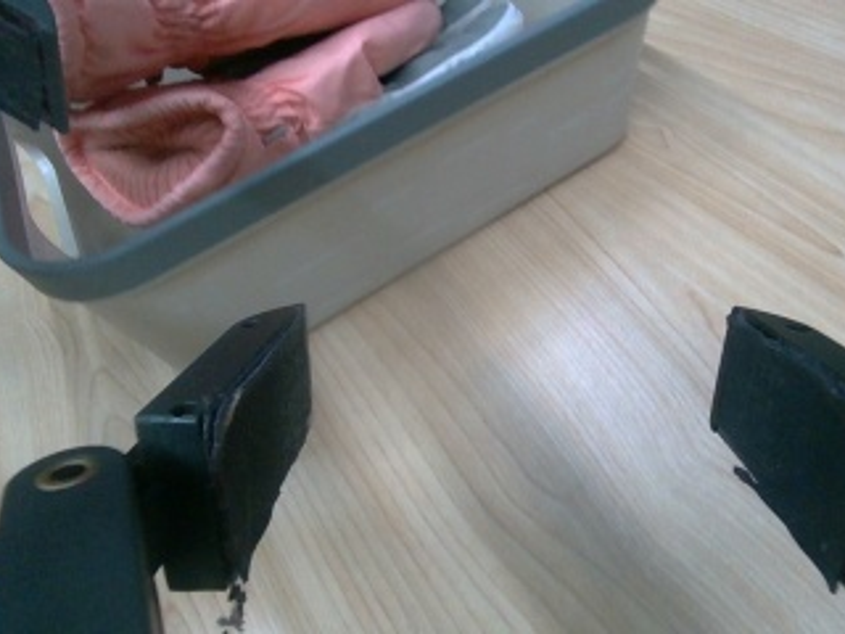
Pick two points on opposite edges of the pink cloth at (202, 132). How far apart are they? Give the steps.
Physical size: about 15.0 cm
Endpoints: (82, 179), (422, 48)
Size in the image = sqrt((422 - 82)^2 + (179 - 48)^2) = 364 px
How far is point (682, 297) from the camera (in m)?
0.23
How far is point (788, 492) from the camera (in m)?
0.08
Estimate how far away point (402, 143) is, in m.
0.20
